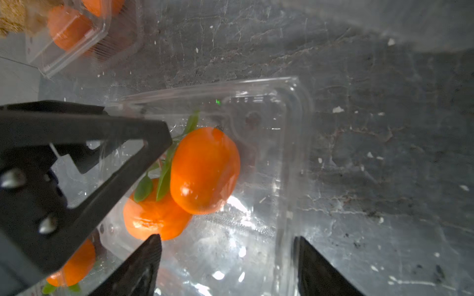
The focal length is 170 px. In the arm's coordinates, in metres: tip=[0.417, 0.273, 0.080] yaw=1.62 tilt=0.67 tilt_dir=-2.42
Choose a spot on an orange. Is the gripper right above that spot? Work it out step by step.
Orange: pixel (205, 193)
Going straight down, the gripper lands at: (260, 211)
Error right in the image ≈ -0.020 m
Error up in the image ≈ 0.023 m
Image right, in the arm's axes = (cos(yaw), sin(yaw)) = (cos(1.62), sin(1.62)) = (-0.049, 0.999)
Image up, in the arm's axes = (-sin(yaw), cos(yaw)) = (-0.999, -0.049)
Move = error right × image right + error up × image up = -0.020 × (-0.049, 0.999) + 0.023 × (-0.999, -0.049) = (-0.022, -0.021) m
Goal = tip + move = (0.417, 0.273) + (-0.022, -0.021) = (0.395, 0.252) m
Distance to move = √((-0.022)² + (-0.021)²) = 0.030 m
Lined up (within 0.02 m)? 0.030 ≥ 0.02, so no
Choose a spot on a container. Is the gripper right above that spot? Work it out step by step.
Container: pixel (229, 255)
Going straight down, the gripper lands at: (260, 211)
Error right in the image ≈ -0.031 m
Error up in the image ≈ -0.047 m
Image right, in the arm's axes = (cos(yaw), sin(yaw)) = (cos(1.62), sin(1.62)) = (-0.049, 0.999)
Image up, in the arm's axes = (-sin(yaw), cos(yaw)) = (-0.999, -0.049)
Move = error right × image right + error up × image up = -0.031 × (-0.049, 0.999) + (-0.047) × (-0.999, -0.049) = (0.048, -0.029) m
Goal = tip + move = (0.417, 0.273) + (0.048, -0.029) = (0.465, 0.244) m
Distance to move = √(0.048² + (-0.029)²) = 0.056 m
Lined up (within 0.02 m)? 0.056 ≥ 0.02, so no
